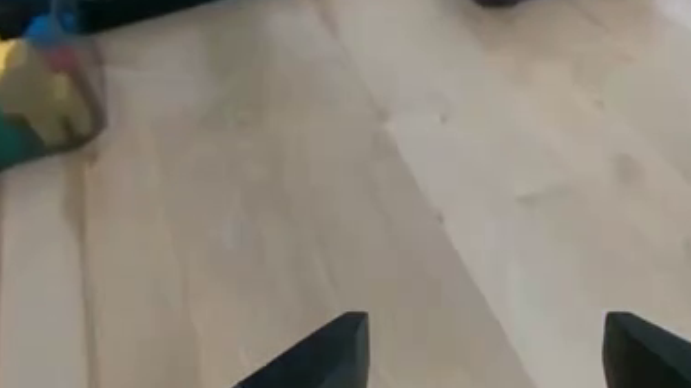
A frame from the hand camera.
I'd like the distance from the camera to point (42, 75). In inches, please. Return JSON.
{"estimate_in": 15.6}

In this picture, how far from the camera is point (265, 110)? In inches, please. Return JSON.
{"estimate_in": 16.4}

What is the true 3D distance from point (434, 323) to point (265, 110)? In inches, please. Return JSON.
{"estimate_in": 8.0}

